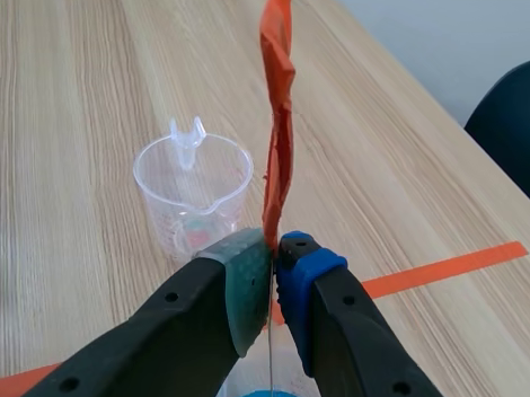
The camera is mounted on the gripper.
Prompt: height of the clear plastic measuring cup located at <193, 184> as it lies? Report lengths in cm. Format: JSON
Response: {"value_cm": 8.9}

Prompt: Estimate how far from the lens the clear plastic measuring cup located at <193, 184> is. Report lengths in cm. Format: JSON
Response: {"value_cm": 41.1}

